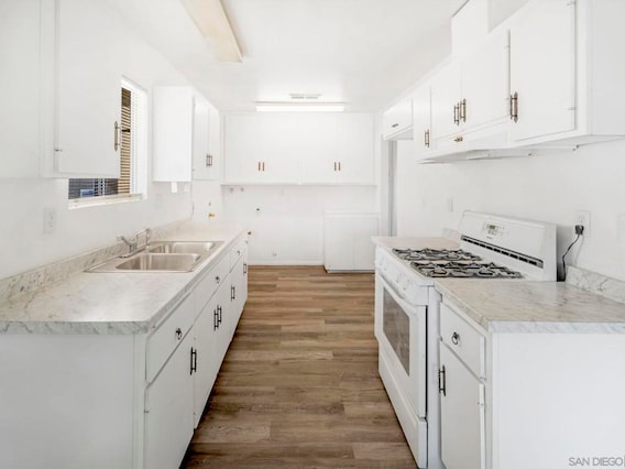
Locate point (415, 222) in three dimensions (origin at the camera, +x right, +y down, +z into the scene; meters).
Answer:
(1.06, -0.12, 4.26)

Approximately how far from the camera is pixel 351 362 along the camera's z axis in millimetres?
3085

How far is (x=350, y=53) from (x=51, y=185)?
8.43 ft

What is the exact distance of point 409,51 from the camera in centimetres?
341

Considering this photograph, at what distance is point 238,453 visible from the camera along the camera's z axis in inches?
79.7

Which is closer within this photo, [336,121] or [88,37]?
[88,37]

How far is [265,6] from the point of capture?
2.57 meters

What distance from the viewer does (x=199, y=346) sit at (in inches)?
82.6

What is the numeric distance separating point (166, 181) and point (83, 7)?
1.72 meters

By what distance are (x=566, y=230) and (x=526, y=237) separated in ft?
0.55

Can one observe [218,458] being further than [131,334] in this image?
Yes

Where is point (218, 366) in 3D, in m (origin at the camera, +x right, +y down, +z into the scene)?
(-0.62, 0.87, 2.67)

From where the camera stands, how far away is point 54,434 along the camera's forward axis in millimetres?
1307

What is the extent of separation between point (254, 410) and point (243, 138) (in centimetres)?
467

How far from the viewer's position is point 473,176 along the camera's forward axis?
9.60ft

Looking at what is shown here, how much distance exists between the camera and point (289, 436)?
217cm

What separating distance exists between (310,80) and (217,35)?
5.53ft

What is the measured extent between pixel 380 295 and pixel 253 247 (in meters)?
4.06

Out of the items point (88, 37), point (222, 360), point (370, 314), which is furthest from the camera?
point (370, 314)

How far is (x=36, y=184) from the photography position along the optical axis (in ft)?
5.86

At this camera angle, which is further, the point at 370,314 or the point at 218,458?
the point at 370,314

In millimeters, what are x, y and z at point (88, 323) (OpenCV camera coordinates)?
(-723, 286, 1295)

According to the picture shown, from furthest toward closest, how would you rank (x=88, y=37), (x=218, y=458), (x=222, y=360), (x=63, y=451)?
1. (x=222, y=360)
2. (x=218, y=458)
3. (x=88, y=37)
4. (x=63, y=451)
